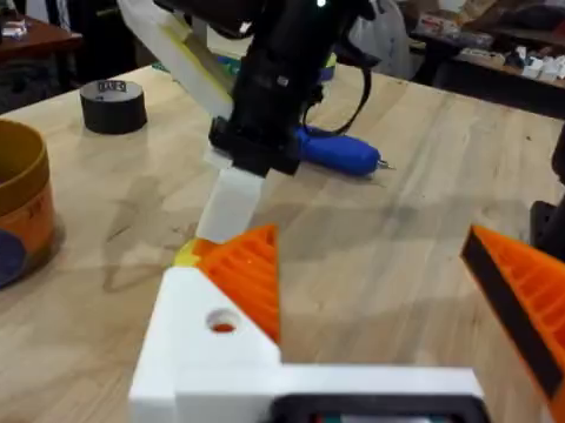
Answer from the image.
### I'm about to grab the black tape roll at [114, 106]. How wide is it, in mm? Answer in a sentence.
The true width of the black tape roll at [114, 106] is 81 millimetres.

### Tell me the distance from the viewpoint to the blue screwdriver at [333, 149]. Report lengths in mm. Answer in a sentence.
The photo places the blue screwdriver at [333, 149] at a depth of 559 millimetres.

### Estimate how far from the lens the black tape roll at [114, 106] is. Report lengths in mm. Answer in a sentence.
Relative to the camera, the black tape roll at [114, 106] sits at a depth of 575 millimetres.

